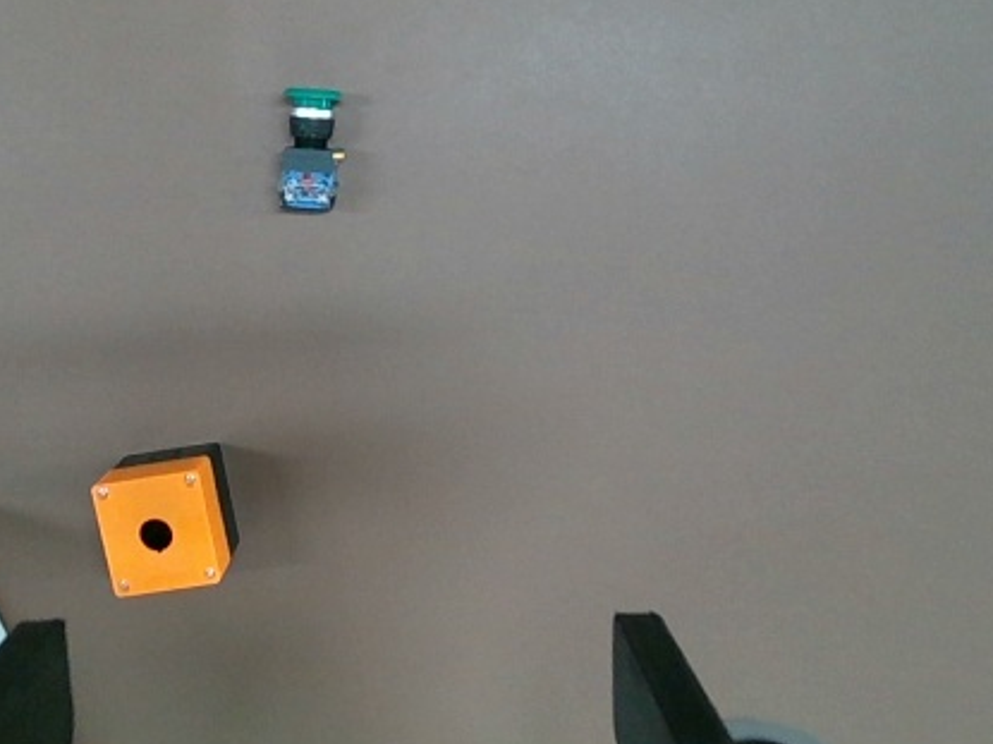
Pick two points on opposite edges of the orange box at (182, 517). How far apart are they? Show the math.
True span ≈ 8.5 cm
Opposite edges: (102, 534), (231, 508)
Span in the image = sqrt((231 - 102)^2 + (534 - 508)^2) = 132 px
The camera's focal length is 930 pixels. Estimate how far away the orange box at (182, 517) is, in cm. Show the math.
Depth = focal length * true span / span in the image = 930 * 8.5 / 132 = 59.9 cm
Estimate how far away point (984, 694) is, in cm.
66.3
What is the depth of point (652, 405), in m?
0.640
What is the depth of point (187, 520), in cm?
59.9
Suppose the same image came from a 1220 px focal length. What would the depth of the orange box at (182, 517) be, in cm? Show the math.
Depth = focal length * true span / span in the image = 1220 * 8.5 / 132 = 78.6 cm
